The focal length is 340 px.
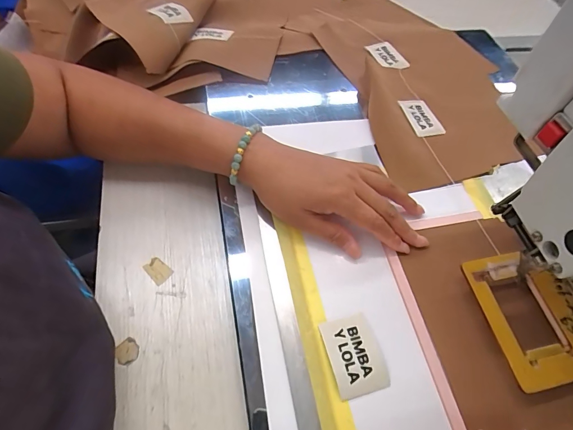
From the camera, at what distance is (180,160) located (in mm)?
339

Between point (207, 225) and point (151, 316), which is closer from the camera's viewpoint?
point (151, 316)

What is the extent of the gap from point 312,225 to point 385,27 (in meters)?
0.432

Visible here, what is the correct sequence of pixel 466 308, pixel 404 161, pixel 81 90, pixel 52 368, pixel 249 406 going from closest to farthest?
pixel 52 368 < pixel 249 406 < pixel 466 308 < pixel 81 90 < pixel 404 161

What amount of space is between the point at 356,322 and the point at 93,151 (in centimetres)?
30.6

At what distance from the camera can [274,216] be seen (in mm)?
322

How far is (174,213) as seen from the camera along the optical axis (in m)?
0.358

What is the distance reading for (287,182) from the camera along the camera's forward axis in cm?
29.9

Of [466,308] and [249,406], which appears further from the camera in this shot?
[466,308]

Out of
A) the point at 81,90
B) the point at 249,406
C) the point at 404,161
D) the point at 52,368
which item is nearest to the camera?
the point at 52,368

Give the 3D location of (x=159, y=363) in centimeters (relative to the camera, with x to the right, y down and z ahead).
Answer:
(-10.1, 11.9, 28.2)

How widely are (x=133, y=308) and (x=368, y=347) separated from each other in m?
0.199

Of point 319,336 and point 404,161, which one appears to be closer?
point 319,336

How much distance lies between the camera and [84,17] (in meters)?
0.496

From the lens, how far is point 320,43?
481 millimetres

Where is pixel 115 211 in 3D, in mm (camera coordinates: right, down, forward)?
(-168, -4, 349)

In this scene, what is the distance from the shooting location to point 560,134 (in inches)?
8.10

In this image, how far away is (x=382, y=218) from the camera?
0.977ft

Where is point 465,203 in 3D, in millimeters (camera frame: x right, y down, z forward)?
(197, -13, 361)

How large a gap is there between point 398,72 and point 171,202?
0.344 m

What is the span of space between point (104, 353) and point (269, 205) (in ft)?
0.563

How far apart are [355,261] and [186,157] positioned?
18.5 centimetres

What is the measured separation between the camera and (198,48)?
1.520ft
